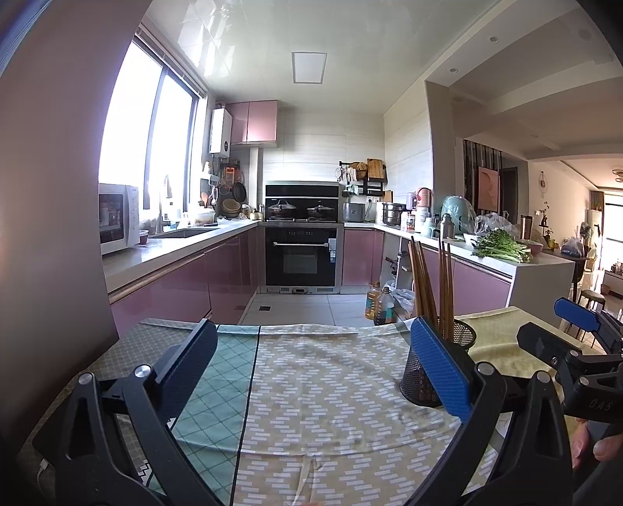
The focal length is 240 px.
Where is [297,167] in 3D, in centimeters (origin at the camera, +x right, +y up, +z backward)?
(-20.5, 104.8, -286.3)

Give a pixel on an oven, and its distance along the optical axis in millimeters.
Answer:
(301,254), 2518 millimeters

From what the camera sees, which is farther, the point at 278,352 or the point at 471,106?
the point at 471,106

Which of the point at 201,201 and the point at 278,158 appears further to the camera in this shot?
the point at 278,158

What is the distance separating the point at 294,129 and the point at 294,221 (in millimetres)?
1293

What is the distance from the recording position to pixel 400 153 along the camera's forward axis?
2.403 meters

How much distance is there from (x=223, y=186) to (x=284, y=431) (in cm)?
277.8

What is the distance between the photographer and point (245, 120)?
2474 mm

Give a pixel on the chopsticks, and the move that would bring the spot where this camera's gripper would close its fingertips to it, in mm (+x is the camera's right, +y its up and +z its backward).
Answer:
(443,292), offset (183, -22, -169)

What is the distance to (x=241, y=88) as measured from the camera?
207.0 cm

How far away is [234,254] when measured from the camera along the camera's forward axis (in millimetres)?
1677

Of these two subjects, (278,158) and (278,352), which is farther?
(278,158)

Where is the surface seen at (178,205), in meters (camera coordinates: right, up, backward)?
(-1.297, 0.447, -2.005)

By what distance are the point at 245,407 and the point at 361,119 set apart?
326.1 centimetres

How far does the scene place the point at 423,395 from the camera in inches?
9.44

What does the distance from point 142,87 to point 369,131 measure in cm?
266.0

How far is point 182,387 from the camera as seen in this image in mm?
69

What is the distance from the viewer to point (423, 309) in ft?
0.948

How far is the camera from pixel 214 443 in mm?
177
